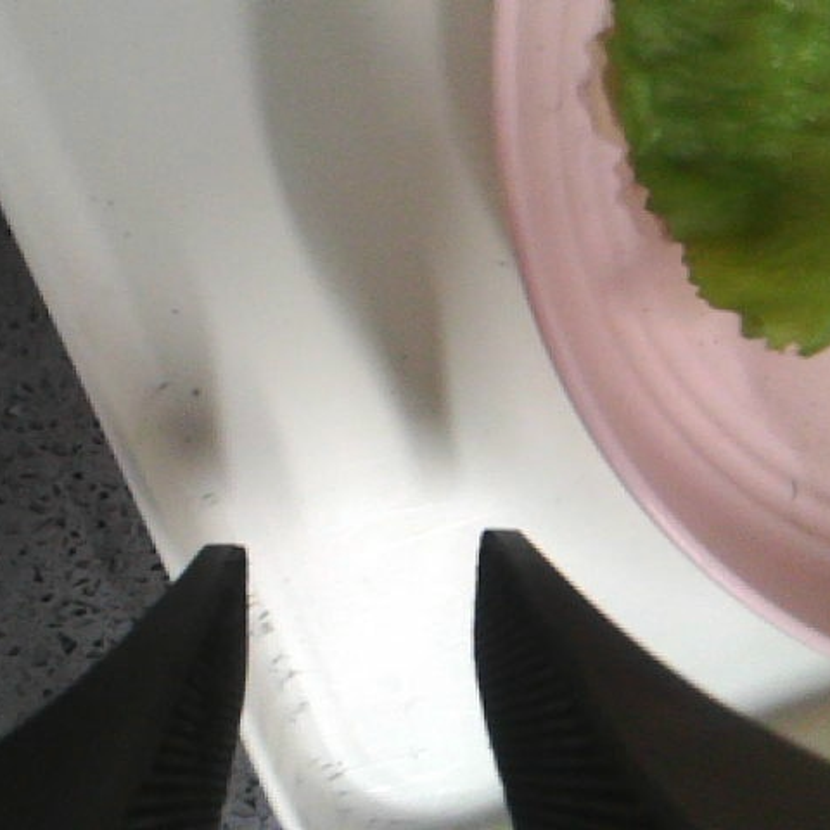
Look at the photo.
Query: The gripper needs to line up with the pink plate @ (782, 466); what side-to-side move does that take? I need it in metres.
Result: Approximately 0.076 m right.
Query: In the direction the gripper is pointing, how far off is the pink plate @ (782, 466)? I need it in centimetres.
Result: I'd say 3.5 cm.
